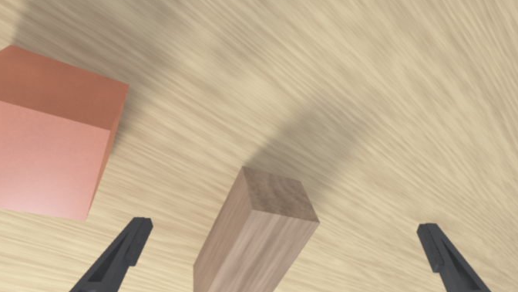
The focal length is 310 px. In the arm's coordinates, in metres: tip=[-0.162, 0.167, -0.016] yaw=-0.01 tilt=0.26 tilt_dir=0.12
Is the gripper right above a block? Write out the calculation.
Block: pixel (251, 245)
Spot straight below the gripper: (260, 153)
Error right in the picture ≈ -0.012 m
Error up in the picture ≈ -0.029 m
Picture right, in the arm's axes = (cos(yaw), sin(yaw)) = (cos(-0.01), sin(-0.01)) = (1.000, -0.010)
Picture up, in the arm's axes = (-sin(yaw), cos(yaw)) = (0.010, 1.000)
Move = error right × picture right + error up × picture up = -0.012 × (1.000, -0.010) + (-0.029) × (0.010, 1.000) = (-0.012, -0.029) m
Target = tip + move = (-0.162, 0.167) + (-0.012, -0.029) = (-0.174, 0.138) m
Length of the move = √((-0.012)² + (-0.029)²) = 0.031 m
Lined up (within 0.02 m)? 0.031 ≥ 0.02, so no
